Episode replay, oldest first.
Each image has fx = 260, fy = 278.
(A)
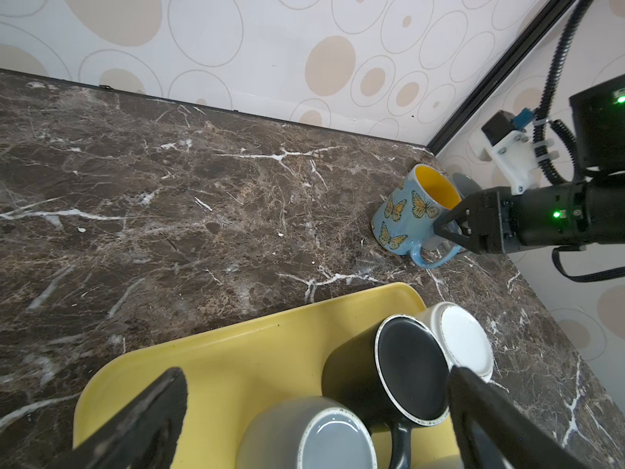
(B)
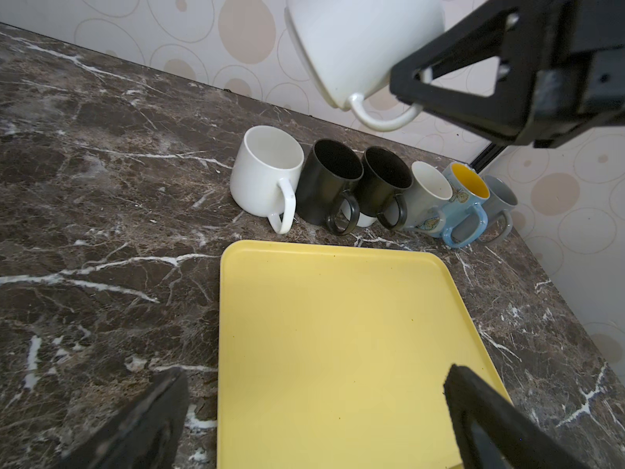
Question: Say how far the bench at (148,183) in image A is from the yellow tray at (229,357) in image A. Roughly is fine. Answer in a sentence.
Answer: The Euclidean distance from the bench at (148,183) in image A to the yellow tray at (229,357) in image A measures 22 cm.

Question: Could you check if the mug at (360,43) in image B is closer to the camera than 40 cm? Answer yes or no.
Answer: Yes

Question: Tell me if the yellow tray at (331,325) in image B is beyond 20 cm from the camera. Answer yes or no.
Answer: Yes

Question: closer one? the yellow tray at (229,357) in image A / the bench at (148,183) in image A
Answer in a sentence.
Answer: Of the yellow tray at (229,357) in image A and the bench at (148,183) in image A, the shallower in depth is the yellow tray.

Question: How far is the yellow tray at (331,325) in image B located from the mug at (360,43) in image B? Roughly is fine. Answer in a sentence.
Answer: Measured point to point, the yellow tray at (331,325) in image B and the mug at (360,43) in image B are 28 cm apart.

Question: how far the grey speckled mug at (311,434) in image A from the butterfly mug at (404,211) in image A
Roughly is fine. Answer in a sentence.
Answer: Measured in 3D, the distance from the grey speckled mug at (311,434) in image A to the butterfly mug at (404,211) in image A is 30 cm.

